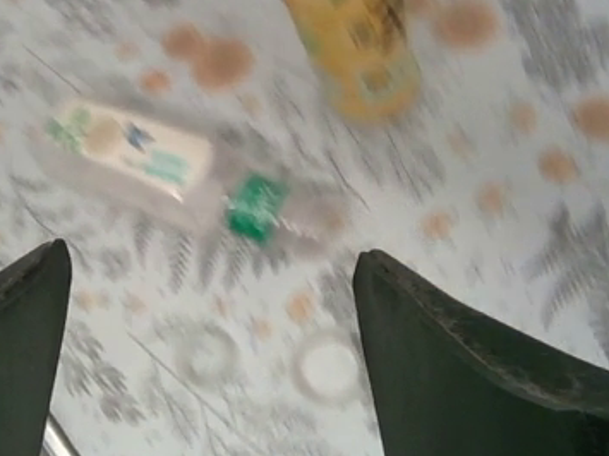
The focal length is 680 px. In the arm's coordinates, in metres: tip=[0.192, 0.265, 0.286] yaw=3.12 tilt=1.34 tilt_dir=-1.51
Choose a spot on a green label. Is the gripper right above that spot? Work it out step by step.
Green label: pixel (258, 201)
Going straight down, the gripper lands at: (374, 406)
Gap right in the picture ≈ -0.052 m
Gap up in the picture ≈ 0.113 m
Picture right, in the arm's axes = (cos(yaw), sin(yaw)) = (cos(3.12), sin(3.12)) = (-1.000, 0.022)
Picture up, in the arm's axes = (-sin(yaw), cos(yaw)) = (-0.022, -1.000)
Move = gap right · picture right + gap up · picture up = -0.052 · (-1.000, 0.022) + 0.113 · (-0.022, -1.000) = (0.050, -0.114) m
New position = tip + move = (0.192, 0.265) + (0.050, -0.114) = (0.242, 0.151) m
Distance to move = √(0.050² + (-0.114)²) = 0.124 m
Lined up (within 0.02 m)? 0.124 ≥ 0.02, so no
